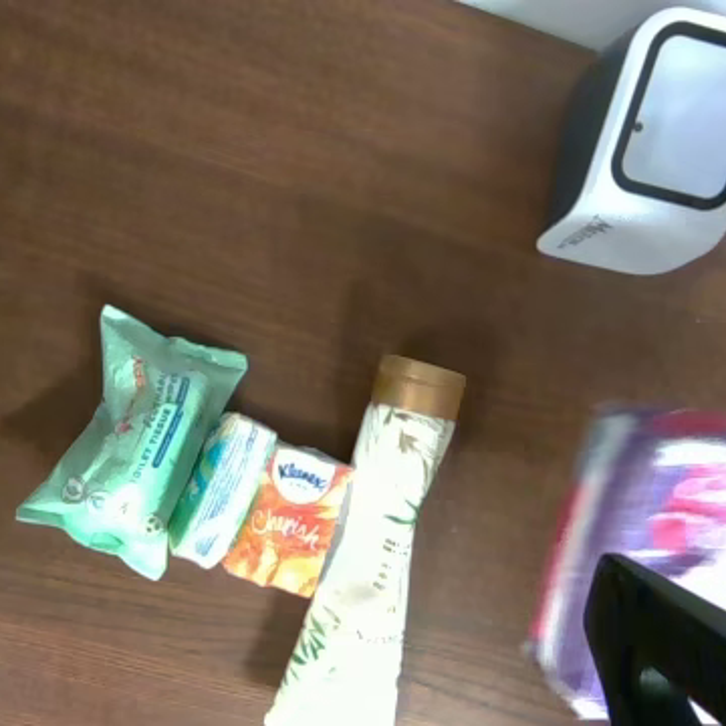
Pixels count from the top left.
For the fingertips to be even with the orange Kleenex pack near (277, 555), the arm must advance 196 mm.
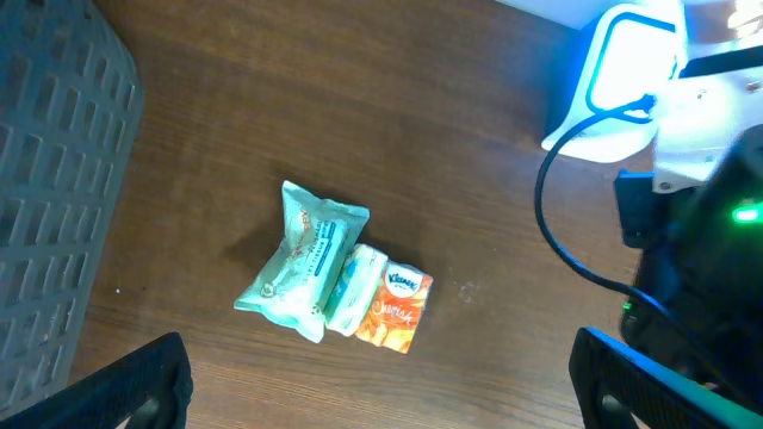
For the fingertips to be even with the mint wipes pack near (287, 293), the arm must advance 188 mm.
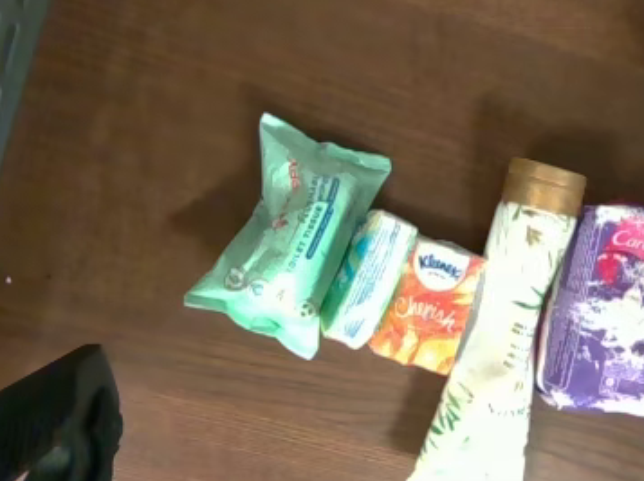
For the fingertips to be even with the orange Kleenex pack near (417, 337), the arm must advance 195 mm.
